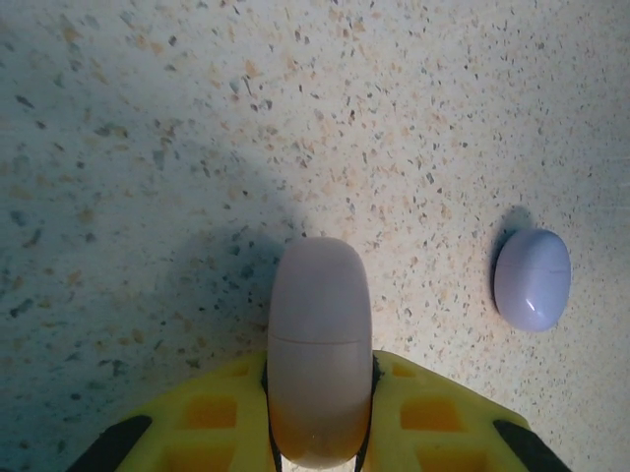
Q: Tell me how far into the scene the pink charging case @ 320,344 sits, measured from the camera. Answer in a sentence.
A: It's about 0.071 m away.
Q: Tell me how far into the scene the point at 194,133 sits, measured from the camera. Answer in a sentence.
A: It's about 0.091 m away.
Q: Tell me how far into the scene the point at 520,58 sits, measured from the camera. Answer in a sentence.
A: It's about 0.188 m away.
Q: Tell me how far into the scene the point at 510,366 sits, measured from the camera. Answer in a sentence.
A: It's about 0.196 m away.
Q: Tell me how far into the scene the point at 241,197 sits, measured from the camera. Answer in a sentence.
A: It's about 0.100 m away.
